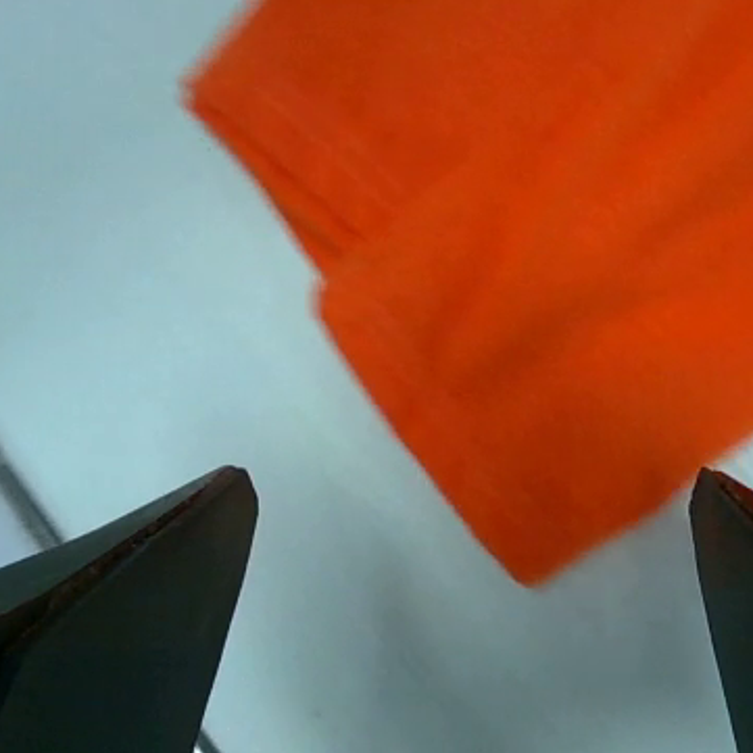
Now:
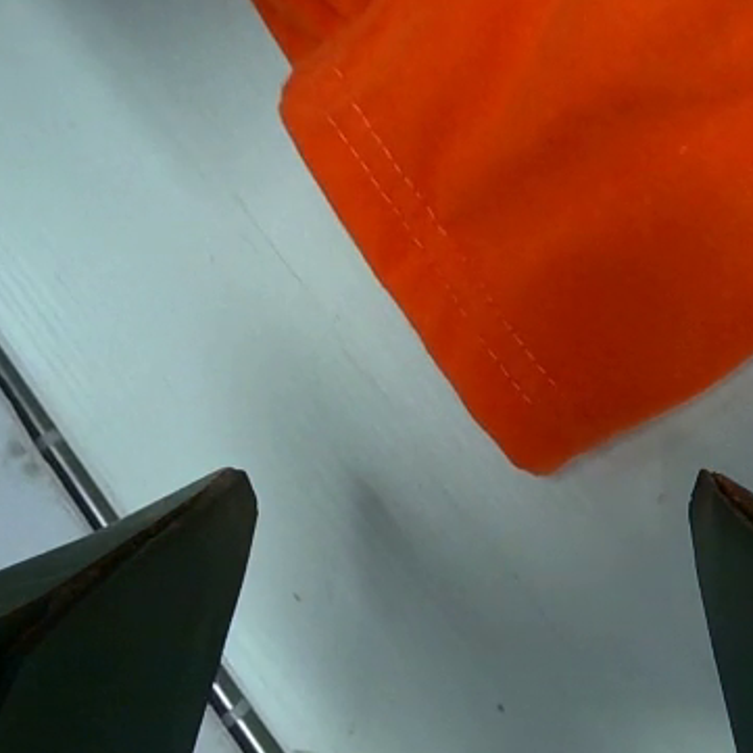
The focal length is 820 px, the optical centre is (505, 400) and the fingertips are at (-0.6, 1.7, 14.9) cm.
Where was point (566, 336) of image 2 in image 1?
[547, 475]
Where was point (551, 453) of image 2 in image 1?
[539, 567]
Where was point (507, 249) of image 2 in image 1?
[498, 412]
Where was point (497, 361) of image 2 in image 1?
[495, 497]
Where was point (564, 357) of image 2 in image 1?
[545, 491]
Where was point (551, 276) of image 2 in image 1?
[534, 431]
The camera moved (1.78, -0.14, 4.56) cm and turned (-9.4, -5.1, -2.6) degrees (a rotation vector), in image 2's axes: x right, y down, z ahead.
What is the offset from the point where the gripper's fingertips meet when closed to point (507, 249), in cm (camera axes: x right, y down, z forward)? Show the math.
Same point in image 1: (498, 412)
Lens distortion: small
Without the rotation = (498, 412) rotated by (9.4, 5.1, 2.6) degrees = (574, 278)
Shift in x = 574 - 507 = 67 px
Pixels from centre = 574 - 505 = 69 px
Depth = (focal length × move right - pixels from centre × move ahead) / shift = (820 × 1.78 - 69 × 4.56) / 67 = (1459.6 - 314.64) / 67 = 1144.96 / 67 = 17.1 cm
Right of the camera = (x - centre x) × depth / focal length = (507 - 505) × 17.1 / 820 = 0.0 cm
Down from the camera = (y - centre y) × depth / focal length = (249 - 400) × 17.1 / 820 = -3.1 cm
From the fingertips = (right, down, depth) - fingertips = (0.0, -3.1, 17.1) - (-0.6, 1.7, 14.9) = (0.6, -4.8, 2.2) cm
Between the fingers? no
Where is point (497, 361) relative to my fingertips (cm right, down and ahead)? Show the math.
Same point in image 1: (495, 497)
Lens distortion: small
Without the rotation = (495, 497) rotated by (9.4, 5.1, 2.6) degrees = (567, 363)
Shift in x = 567 - 497 = 70 px
Pixels from centre = 567 - 505 = 62 px
Depth = (focal length × move right - pixels from centre × move ahead) / shift = (820 × 1.78 - 62 × 4.56) / 70 = (1459.6 - 282.72) / 70 = 1176.88 / 70 = 16.8 cm
Right of the camera = (x - centre x) × depth / focal length = (497 - 505) × 16.8 / 820 = -0.2 cm
Down from the camera = (y - centre y) × depth / focal length = (361 - 400) × 16.8 / 820 = -0.8 cm
From the fingertips = (right, down, depth) - fingertips = (-0.2, -0.8, 16.8) - (-0.6, 1.7, 14.9) = (0.4, -2.5, 1.9) cm
Between the fingers? no
